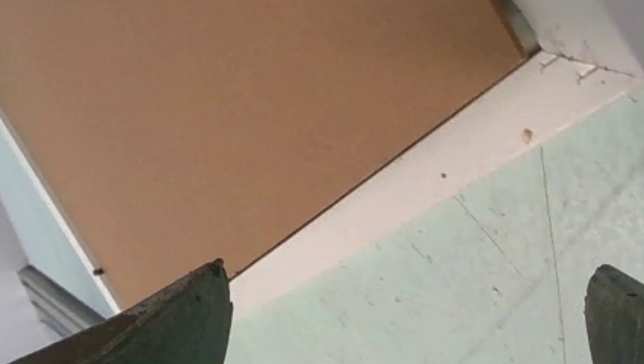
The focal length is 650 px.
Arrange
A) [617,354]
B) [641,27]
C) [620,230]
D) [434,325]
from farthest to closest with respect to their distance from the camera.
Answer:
[434,325]
[620,230]
[641,27]
[617,354]

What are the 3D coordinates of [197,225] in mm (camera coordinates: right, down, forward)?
(-59, 21, 327)

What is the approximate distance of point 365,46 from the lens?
19.2 centimetres

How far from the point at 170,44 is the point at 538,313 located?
17.8 cm

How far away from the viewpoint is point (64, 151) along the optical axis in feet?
1.402

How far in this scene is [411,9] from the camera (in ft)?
0.571

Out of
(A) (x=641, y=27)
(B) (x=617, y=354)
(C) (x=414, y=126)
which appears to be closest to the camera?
(B) (x=617, y=354)

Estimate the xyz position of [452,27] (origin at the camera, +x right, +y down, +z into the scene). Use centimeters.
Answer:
(3.4, -4.0, 16.7)

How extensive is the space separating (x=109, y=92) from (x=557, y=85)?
248 mm

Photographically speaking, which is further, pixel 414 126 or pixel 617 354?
pixel 414 126

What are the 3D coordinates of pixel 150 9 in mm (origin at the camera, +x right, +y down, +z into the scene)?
(-67, -69, 275)

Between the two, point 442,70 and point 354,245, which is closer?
point 442,70

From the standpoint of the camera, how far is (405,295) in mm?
256

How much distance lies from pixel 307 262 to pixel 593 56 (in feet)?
0.494

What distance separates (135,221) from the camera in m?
0.386

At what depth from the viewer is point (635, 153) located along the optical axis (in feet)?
0.511

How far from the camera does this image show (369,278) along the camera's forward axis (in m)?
0.270

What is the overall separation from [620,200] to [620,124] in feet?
0.071

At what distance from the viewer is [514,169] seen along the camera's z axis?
0.616ft

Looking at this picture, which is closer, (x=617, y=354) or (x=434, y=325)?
(x=617, y=354)

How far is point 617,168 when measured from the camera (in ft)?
0.529

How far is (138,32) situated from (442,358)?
187 millimetres

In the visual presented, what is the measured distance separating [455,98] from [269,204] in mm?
110
